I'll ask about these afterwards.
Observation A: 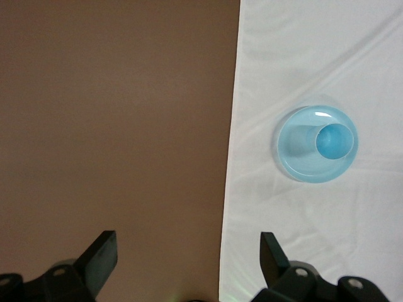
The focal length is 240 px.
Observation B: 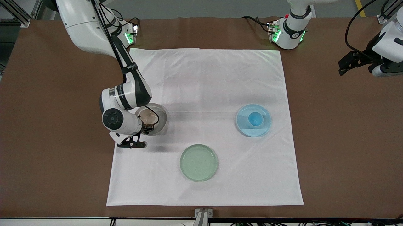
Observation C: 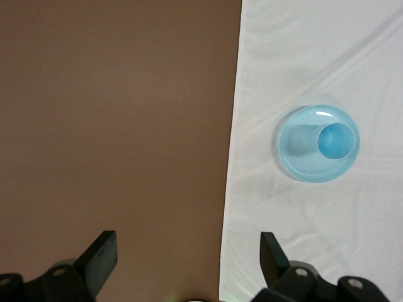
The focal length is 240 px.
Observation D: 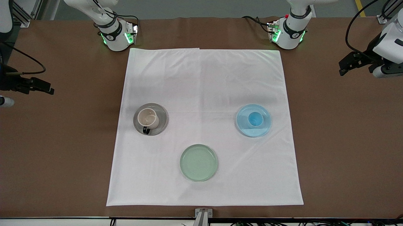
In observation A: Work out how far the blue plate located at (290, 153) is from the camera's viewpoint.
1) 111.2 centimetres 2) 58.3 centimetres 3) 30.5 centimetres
2) 58.3 centimetres
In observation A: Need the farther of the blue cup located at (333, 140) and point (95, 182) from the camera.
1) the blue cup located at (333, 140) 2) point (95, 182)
2) point (95, 182)
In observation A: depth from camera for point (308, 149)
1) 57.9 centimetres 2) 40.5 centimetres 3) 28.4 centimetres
1) 57.9 centimetres
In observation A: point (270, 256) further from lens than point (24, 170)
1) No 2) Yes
1) No
